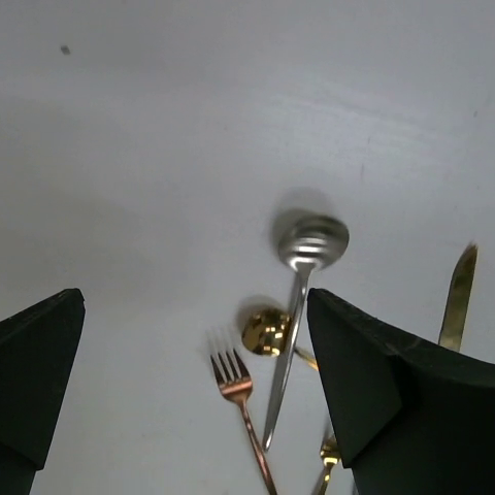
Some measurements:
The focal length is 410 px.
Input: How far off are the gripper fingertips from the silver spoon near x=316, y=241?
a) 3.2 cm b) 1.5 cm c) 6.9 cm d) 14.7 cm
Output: d
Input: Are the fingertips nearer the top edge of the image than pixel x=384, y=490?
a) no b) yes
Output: b
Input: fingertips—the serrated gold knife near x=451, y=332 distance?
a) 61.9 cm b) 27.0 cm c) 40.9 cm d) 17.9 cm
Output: b
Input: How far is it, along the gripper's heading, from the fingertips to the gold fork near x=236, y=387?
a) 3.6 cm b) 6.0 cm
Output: a
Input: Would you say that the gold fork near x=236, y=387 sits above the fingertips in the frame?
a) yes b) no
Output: b
